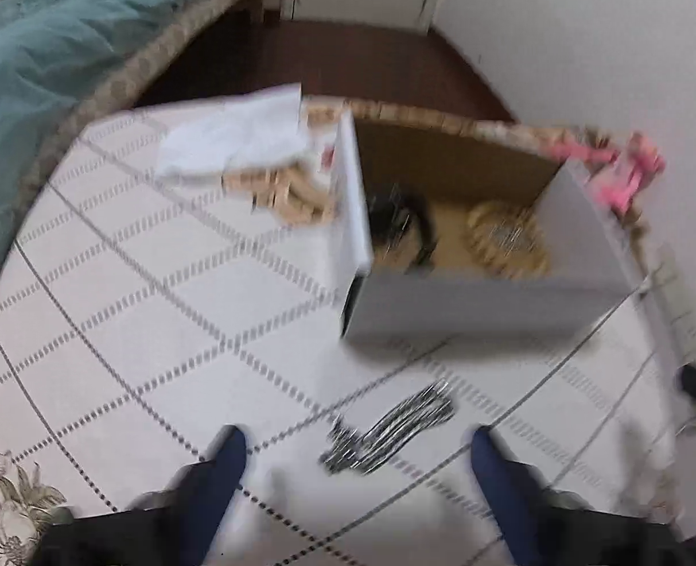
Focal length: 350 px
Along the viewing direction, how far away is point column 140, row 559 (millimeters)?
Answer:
about 44 mm
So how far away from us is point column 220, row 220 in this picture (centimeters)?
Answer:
about 23.1 cm
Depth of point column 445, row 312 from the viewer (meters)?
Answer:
about 0.175 m
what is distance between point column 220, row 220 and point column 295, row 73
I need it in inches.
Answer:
about 52.6 in
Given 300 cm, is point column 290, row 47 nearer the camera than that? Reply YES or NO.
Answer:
YES
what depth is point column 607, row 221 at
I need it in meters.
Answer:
about 0.194 m
